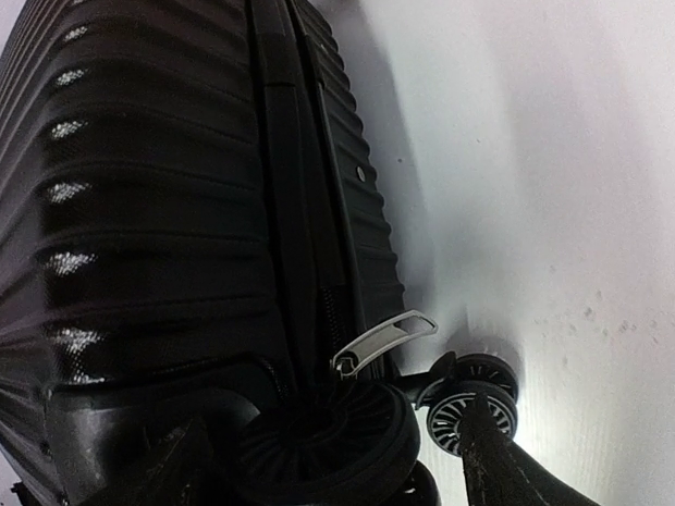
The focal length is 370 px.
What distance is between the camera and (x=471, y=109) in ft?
0.765

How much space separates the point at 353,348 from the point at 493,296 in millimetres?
117

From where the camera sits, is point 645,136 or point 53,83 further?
point 645,136

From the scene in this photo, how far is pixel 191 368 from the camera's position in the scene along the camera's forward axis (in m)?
0.098

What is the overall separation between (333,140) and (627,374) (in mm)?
222

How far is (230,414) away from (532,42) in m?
0.280

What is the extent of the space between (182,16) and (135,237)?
0.307ft

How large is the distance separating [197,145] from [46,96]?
0.057 meters

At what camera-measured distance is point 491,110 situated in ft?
0.740

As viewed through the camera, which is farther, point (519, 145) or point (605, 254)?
point (519, 145)

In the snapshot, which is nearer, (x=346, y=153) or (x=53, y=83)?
(x=53, y=83)

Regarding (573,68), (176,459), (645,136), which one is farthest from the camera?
(573,68)

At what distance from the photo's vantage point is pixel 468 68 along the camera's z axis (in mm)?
234

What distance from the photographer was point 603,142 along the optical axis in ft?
0.614

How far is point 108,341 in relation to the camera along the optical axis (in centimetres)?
8.2

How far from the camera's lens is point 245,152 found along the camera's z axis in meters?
0.139

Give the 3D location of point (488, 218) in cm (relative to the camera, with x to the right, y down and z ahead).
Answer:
(9.6, -2.2, 22.5)

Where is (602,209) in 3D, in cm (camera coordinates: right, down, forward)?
(16.1, -2.6, 18.8)

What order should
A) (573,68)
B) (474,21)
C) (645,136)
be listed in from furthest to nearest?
(474,21) > (573,68) > (645,136)

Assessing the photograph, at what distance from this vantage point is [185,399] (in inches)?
3.65

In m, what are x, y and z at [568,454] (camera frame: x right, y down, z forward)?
(0.150, 0.130, 0.186)

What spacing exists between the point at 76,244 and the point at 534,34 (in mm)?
287

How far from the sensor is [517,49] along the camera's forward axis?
0.215 metres
